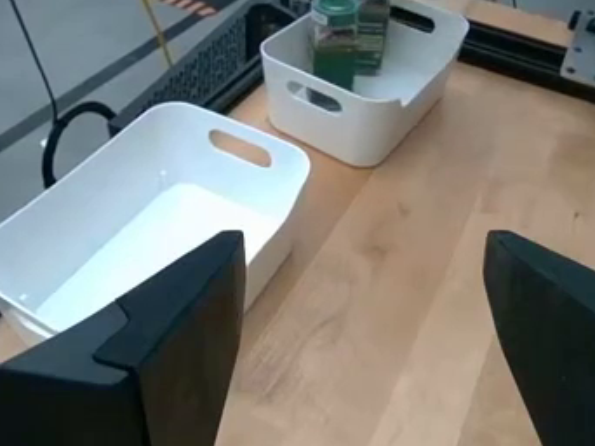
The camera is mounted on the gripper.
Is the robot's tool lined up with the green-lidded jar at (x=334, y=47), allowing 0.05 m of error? yes
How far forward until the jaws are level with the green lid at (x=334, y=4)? about 0.442 m
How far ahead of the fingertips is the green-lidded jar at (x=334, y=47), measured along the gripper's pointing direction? about 0.433 m
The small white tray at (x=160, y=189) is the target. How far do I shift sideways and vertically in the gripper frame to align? 0.136 m to the left, 0.123 m down
